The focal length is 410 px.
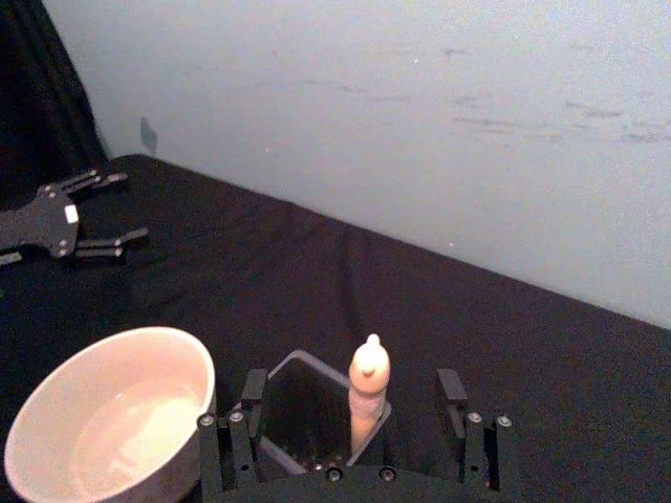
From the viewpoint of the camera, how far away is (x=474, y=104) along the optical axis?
37.8 cm

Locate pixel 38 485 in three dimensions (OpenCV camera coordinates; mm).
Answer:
(-178, 141, 247)

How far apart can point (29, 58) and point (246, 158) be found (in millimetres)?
524

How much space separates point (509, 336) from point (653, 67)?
235mm

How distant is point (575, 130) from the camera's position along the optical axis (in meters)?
0.34

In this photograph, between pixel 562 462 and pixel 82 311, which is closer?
pixel 562 462

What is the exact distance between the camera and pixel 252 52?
517 mm

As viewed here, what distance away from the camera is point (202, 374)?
0.30 metres

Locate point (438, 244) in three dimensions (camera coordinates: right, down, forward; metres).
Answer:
(0.125, -0.009, 0.491)

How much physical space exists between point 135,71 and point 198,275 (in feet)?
1.43

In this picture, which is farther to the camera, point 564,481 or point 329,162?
point 329,162

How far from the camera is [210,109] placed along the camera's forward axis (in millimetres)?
631

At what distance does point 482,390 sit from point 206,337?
0.858 ft

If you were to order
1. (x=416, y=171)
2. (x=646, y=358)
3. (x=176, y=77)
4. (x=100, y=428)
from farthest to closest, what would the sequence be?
1. (x=176, y=77)
2. (x=416, y=171)
3. (x=646, y=358)
4. (x=100, y=428)

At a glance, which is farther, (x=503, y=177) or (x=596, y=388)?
(x=503, y=177)

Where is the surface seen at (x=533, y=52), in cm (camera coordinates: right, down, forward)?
(16.0, -16.0, 32.8)

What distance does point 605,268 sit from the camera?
38.3 cm

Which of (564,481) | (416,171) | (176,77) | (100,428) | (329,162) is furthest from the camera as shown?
(176,77)

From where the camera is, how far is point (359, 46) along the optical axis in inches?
16.56

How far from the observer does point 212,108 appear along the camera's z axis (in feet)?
2.05

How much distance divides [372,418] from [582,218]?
0.30 meters

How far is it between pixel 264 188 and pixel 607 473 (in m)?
0.53

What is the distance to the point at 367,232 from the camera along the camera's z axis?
1.735 feet
